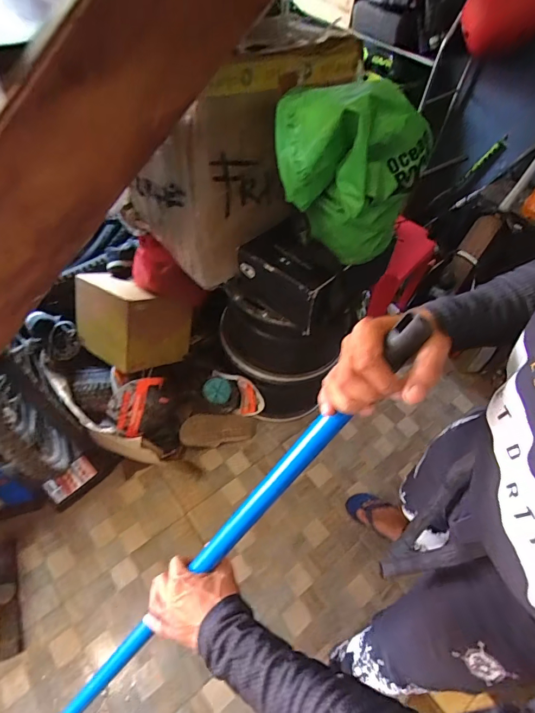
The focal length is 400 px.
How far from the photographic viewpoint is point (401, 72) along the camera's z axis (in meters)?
1.448

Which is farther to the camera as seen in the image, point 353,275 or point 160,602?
point 353,275

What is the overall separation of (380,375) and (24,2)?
0.729 m

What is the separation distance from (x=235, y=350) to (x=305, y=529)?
23.96 inches

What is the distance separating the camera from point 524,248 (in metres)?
1.417

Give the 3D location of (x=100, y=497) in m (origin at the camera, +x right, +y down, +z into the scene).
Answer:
(-0.533, 0.448, 1.280)

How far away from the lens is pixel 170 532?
4.094 ft

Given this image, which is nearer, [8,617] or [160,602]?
[160,602]

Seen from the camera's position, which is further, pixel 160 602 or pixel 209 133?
pixel 209 133

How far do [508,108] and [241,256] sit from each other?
3.719 ft

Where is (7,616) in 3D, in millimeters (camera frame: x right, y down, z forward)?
(-699, 699, 1083)

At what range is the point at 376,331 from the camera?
370mm

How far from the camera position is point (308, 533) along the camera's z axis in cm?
126.6

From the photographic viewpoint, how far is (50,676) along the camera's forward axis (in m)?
1.024

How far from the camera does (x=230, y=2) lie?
0.529 m

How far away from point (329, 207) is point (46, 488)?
113.8cm

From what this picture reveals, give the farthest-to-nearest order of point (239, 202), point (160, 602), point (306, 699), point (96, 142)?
1. point (239, 202)
2. point (96, 142)
3. point (160, 602)
4. point (306, 699)

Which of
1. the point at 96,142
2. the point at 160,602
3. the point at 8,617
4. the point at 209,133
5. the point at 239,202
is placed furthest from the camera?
the point at 8,617

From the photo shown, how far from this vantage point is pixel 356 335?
375 mm

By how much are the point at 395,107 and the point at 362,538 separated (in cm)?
116.7

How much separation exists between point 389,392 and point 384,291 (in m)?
1.162

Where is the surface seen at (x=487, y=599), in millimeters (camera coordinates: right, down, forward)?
(285, 315, 521)

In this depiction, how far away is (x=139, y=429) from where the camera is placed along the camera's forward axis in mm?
1236
